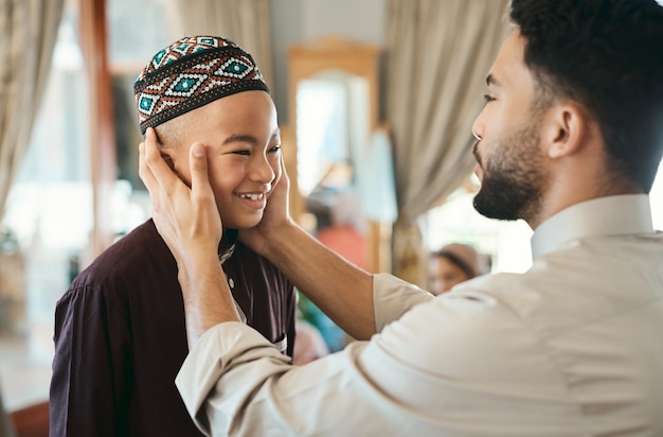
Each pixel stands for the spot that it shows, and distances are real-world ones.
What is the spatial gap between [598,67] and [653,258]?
1.09ft

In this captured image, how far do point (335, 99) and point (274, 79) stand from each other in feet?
1.49

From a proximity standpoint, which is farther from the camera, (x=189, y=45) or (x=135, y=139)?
(x=135, y=139)

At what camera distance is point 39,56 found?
11.7ft

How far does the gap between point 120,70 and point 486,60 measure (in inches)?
90.4

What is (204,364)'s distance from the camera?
1194mm

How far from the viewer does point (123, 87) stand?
4395 mm

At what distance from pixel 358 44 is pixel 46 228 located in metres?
2.27

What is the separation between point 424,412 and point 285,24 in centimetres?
430

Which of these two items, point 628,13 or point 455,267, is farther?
point 455,267

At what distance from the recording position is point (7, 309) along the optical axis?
381cm

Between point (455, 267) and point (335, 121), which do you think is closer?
point (455, 267)

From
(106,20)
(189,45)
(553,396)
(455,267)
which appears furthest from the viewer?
(106,20)

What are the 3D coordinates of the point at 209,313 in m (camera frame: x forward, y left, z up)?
(1.26, 0.21, -0.16)

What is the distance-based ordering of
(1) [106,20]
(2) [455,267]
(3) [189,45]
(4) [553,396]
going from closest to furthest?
(4) [553,396] < (3) [189,45] < (2) [455,267] < (1) [106,20]

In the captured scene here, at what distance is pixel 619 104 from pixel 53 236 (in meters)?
3.41

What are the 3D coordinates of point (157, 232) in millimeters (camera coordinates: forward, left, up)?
(1439, 336, -28)

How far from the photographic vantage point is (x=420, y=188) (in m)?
4.98

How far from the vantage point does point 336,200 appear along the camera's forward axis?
4980 millimetres

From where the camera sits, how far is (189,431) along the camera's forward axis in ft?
4.50

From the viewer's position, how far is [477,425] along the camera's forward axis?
112 centimetres

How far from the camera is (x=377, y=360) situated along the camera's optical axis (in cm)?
116

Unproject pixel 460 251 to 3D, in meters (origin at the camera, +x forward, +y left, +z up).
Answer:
(3.38, -0.58, -0.15)
